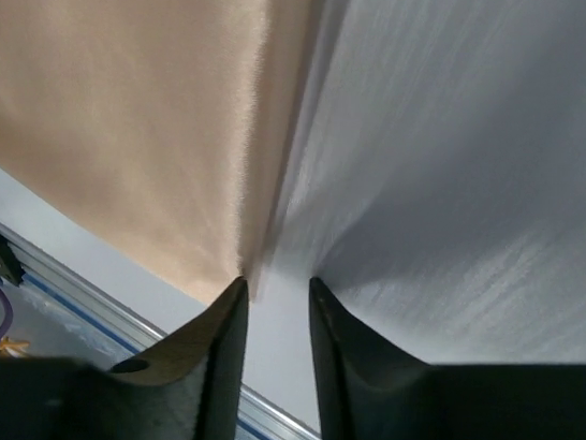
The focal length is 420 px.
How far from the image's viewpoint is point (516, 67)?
0.073 m

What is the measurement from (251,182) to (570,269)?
0.084m

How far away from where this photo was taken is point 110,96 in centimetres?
13.6

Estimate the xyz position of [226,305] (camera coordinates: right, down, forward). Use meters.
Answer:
(-0.017, 0.022, 0.109)

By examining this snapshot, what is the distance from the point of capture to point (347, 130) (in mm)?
99

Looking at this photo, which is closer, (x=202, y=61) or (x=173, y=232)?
(x=202, y=61)

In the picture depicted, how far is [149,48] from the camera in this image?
0.114 m

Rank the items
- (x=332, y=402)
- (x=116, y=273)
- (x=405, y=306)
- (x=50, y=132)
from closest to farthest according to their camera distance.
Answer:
(x=332, y=402) → (x=405, y=306) → (x=50, y=132) → (x=116, y=273)

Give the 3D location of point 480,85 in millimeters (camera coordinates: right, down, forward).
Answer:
(34, -25, 78)

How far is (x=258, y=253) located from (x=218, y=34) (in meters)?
0.076

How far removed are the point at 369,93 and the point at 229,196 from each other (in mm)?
61

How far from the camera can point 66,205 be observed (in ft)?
0.715

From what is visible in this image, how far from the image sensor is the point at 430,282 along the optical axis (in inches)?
4.61

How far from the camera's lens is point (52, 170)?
0.196m

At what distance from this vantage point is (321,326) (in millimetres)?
101

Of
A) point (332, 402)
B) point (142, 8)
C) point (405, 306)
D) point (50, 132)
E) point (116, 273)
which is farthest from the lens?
point (116, 273)

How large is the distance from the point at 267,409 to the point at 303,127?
21.2cm

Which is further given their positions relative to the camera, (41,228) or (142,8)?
(41,228)

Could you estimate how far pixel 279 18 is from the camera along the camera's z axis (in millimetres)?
89

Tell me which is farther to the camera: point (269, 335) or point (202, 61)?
point (269, 335)

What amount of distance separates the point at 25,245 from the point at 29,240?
0.047 ft

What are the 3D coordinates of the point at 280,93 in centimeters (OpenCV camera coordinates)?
(-0.3, -3.0, 10.1)

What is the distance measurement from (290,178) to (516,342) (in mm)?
77
